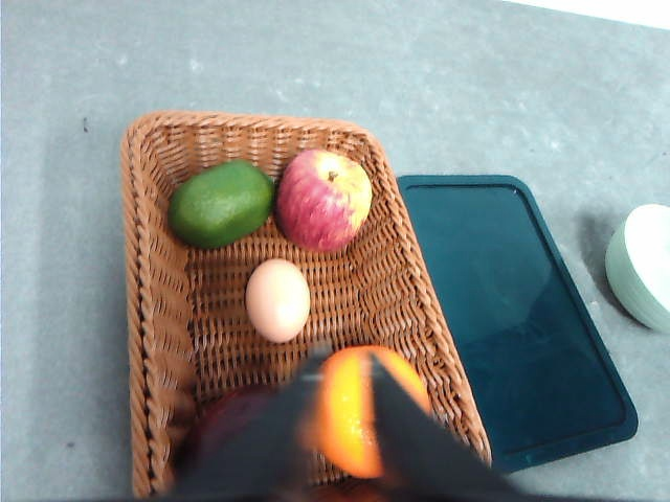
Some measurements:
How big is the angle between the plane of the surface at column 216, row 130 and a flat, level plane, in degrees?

75

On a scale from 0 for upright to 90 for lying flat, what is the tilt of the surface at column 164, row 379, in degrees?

20

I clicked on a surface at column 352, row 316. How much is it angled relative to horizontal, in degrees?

4

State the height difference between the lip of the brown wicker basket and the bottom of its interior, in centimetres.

5.6

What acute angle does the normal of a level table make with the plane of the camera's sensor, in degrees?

55

